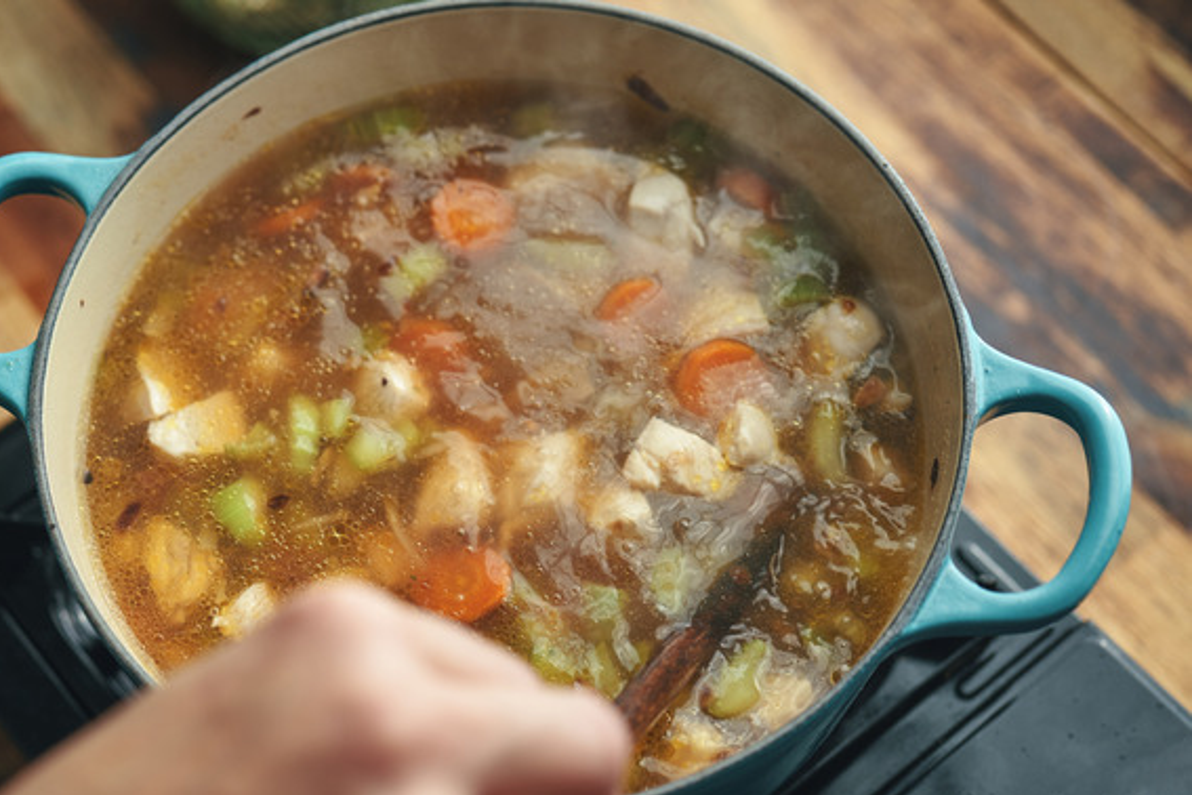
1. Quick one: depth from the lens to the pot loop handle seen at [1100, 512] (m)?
0.514
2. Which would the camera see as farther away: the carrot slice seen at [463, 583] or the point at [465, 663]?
carrot slice seen at [463, 583]
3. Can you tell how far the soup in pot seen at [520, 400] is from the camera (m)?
0.594
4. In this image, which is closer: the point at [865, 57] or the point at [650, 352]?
point at [650, 352]
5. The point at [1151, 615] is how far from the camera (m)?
0.665
